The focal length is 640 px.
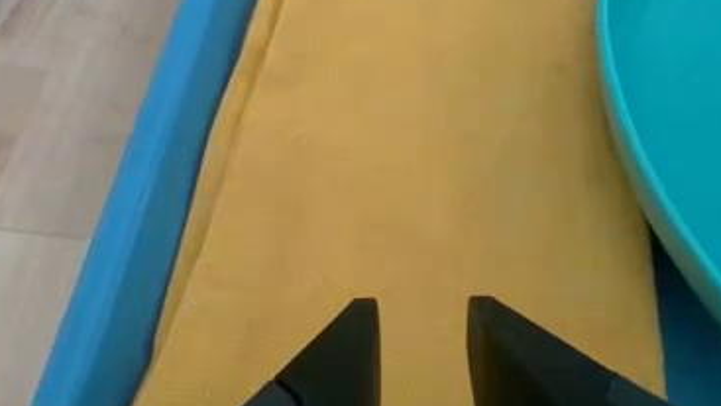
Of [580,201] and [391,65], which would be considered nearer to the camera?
[580,201]

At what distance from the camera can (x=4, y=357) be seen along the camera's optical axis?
0.495 ft

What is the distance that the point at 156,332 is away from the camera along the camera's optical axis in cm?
14.1

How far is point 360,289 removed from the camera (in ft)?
0.493

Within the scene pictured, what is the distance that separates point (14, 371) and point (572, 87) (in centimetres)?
16.3

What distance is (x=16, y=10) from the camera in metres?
0.207

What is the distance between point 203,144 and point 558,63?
0.342 feet

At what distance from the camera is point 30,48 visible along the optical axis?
0.654 feet

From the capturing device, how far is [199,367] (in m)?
0.134

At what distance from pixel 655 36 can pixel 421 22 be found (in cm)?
7.0

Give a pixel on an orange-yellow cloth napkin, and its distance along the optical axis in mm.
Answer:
(411, 142), 172 mm

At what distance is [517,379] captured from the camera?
0.080m

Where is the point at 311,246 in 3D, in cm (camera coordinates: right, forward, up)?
(-1.2, 15.4, -1.0)

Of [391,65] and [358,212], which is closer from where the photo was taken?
[358,212]

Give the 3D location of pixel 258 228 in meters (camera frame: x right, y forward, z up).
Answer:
(-0.025, 0.155, -0.006)

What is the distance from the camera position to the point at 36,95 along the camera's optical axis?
191 mm

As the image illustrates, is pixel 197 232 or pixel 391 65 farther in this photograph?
pixel 391 65

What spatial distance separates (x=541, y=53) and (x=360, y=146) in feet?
0.207
